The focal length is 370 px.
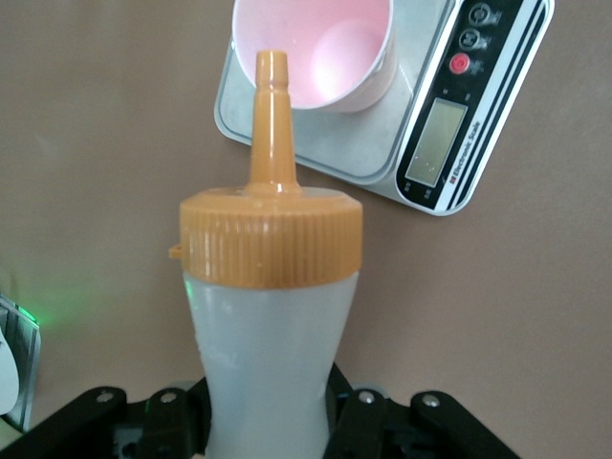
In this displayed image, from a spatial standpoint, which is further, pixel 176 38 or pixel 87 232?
pixel 87 232

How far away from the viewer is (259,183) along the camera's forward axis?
9.9cm

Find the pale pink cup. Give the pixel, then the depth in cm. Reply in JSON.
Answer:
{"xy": [316, 53], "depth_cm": 24.7}

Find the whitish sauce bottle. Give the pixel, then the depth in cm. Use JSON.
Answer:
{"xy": [273, 335], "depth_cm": 9.1}

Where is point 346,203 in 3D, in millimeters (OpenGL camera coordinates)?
(10, 7, -94)

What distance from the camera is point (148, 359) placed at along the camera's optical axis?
40.7cm

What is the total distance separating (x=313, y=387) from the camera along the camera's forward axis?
0.10 m

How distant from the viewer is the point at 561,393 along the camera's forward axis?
0.832 feet

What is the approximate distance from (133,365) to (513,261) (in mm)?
401

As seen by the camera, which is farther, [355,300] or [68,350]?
[68,350]

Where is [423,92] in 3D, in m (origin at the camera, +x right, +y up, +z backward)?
(0.074, 0.090, -0.239)

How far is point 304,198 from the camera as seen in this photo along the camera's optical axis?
0.09 m

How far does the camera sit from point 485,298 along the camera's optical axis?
0.26 metres

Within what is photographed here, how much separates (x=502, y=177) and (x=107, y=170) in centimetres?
37.3

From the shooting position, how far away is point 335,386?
0.12 m

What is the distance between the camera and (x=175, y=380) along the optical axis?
0.40m

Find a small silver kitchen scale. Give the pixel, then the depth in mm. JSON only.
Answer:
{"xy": [435, 143], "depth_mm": 243}

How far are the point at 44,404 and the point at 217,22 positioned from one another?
0.54 meters

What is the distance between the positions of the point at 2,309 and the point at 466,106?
61.4 centimetres

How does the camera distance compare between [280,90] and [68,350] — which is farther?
[68,350]
